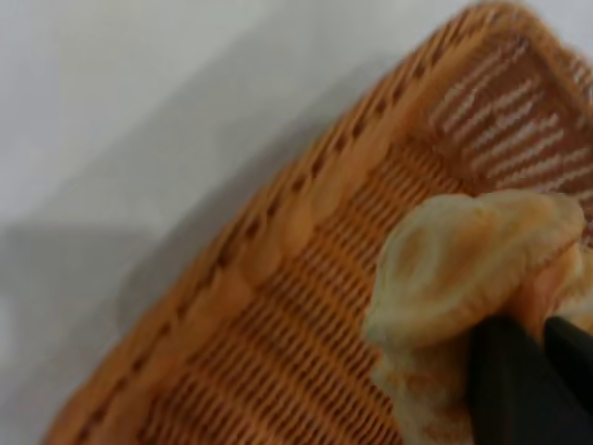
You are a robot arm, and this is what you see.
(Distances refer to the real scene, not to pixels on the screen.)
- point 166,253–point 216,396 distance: 7.7 centimeters
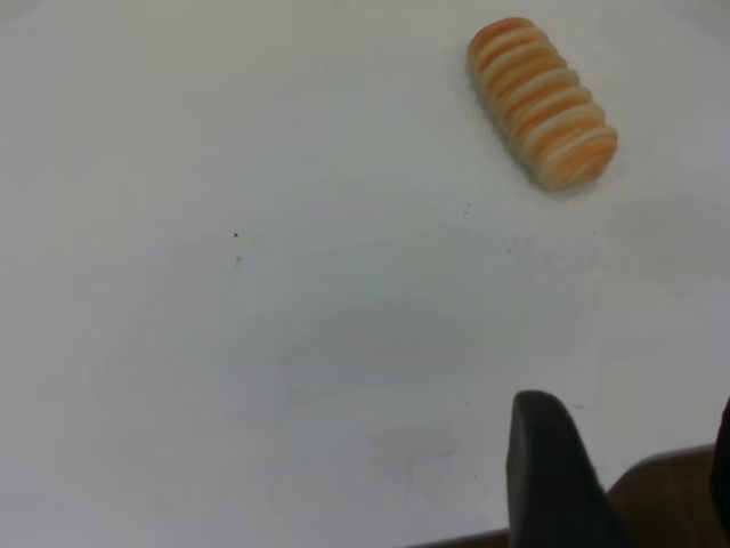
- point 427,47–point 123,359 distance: 33.5 centimeters
